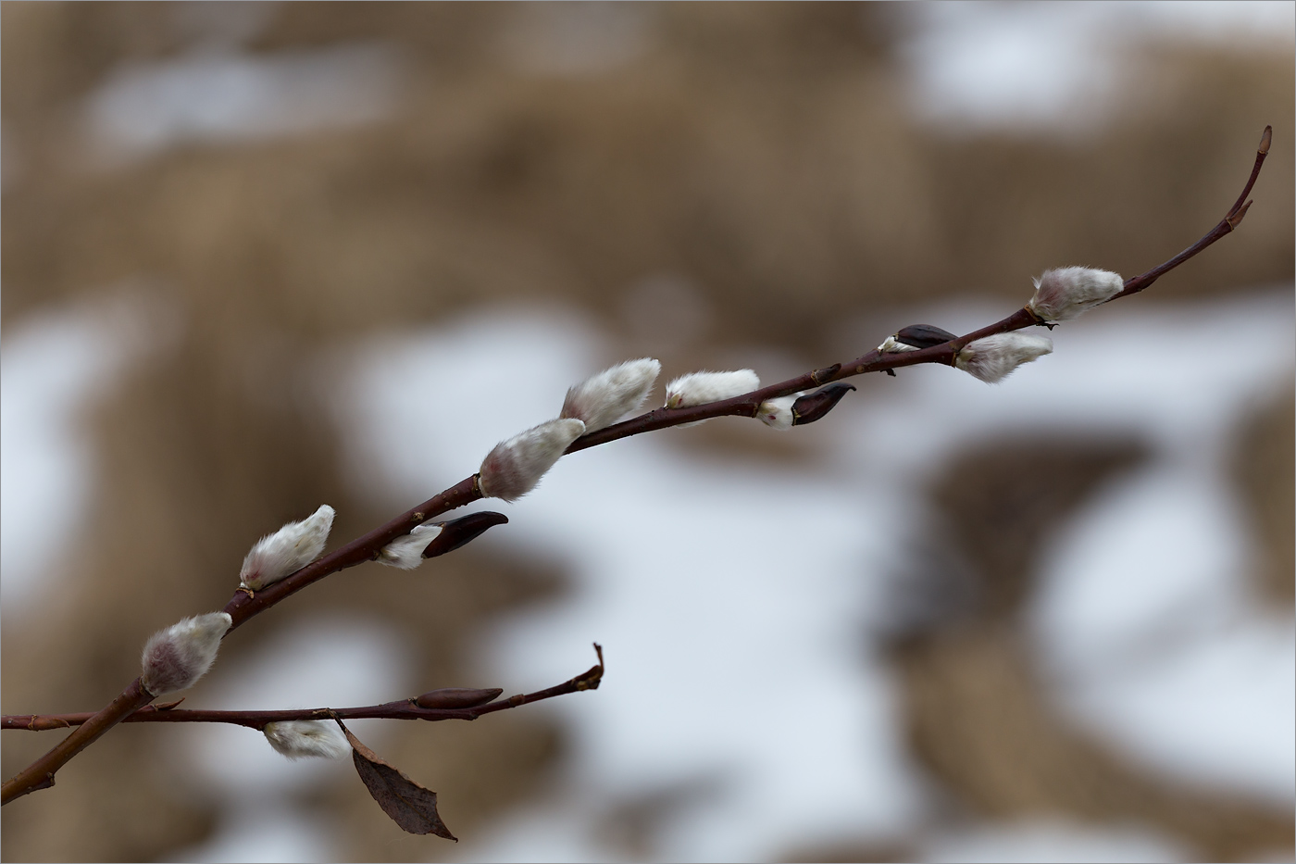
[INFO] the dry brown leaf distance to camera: 7.0 inches
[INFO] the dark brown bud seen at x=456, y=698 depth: 7.0 inches
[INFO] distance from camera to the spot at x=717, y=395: 7.5 inches
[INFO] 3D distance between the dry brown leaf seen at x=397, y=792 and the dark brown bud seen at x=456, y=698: 0.5 inches
